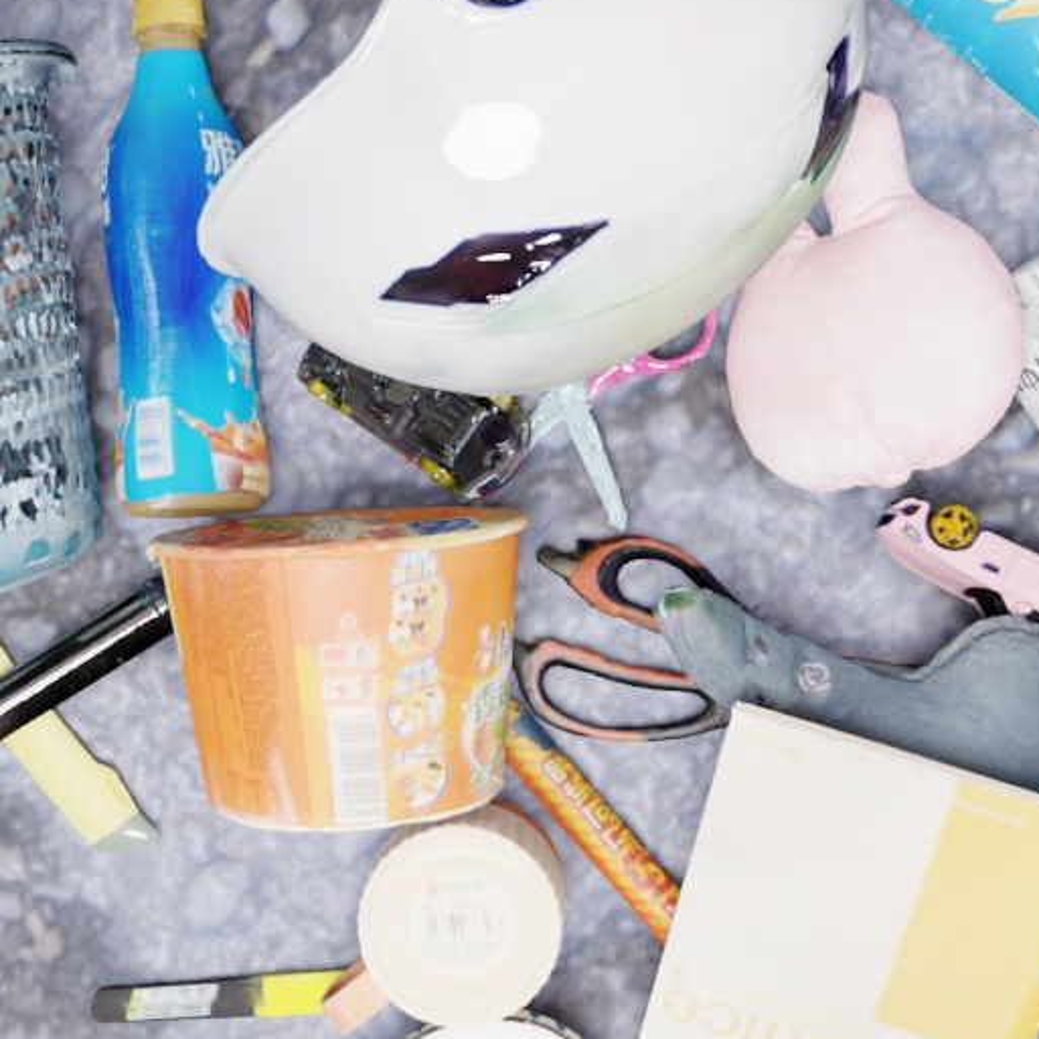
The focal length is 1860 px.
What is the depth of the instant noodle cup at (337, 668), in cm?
74.3
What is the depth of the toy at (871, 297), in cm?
74.9
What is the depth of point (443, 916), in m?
0.716
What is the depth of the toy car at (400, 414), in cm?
78.7
